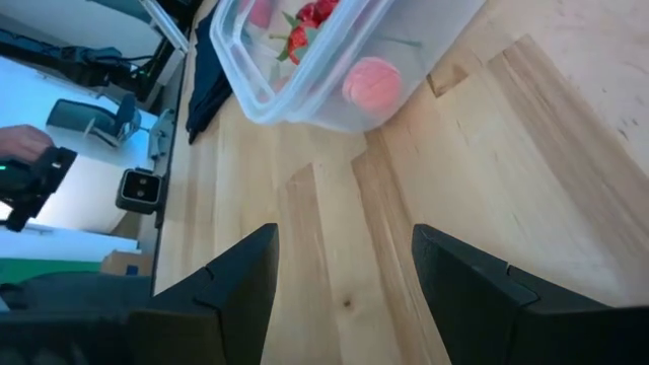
From where this photo was taken, how far away is the point at (306, 300), in inches?
Answer: 7.2 in
From where this photo was taken, how far away is the point at (345, 114), in inches?
Answer: 6.0 in
From where this photo was taken, how far away is the point at (125, 225), in inches?
Answer: 163.0 in
From where this photo was taken, how far away is the point at (614, 141), in inches?
Answer: 4.0 in
From where this photo was taken, how far away is the point at (254, 201), in inches?
Answer: 10.4 in
From where this photo was taken, how far away is the point at (484, 141), in inches?
Answer: 5.3 in
